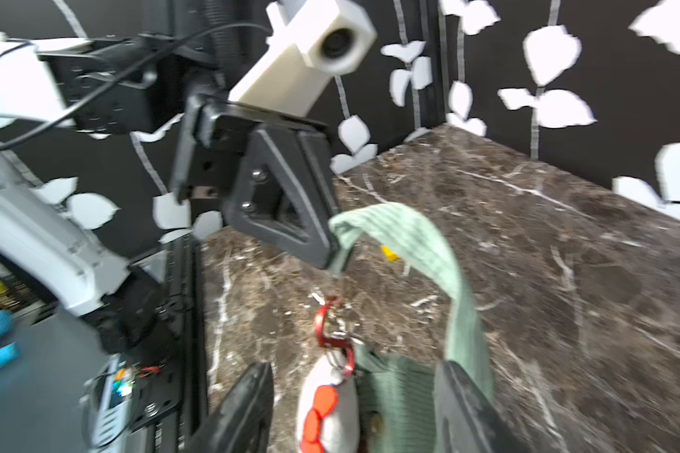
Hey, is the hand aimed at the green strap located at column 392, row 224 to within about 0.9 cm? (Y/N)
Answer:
N
